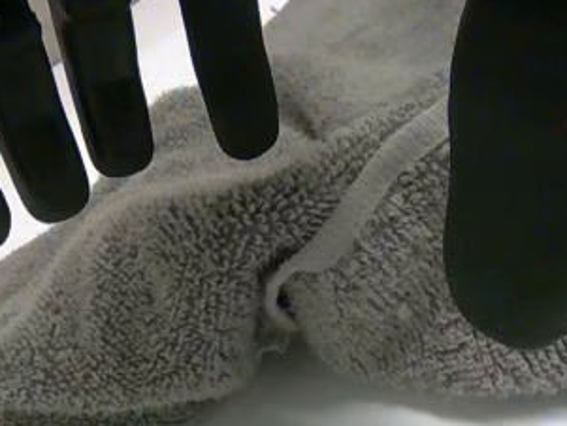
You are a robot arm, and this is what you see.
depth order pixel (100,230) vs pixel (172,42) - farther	pixel (172,42)
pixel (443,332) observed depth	19 cm
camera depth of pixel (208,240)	19 cm
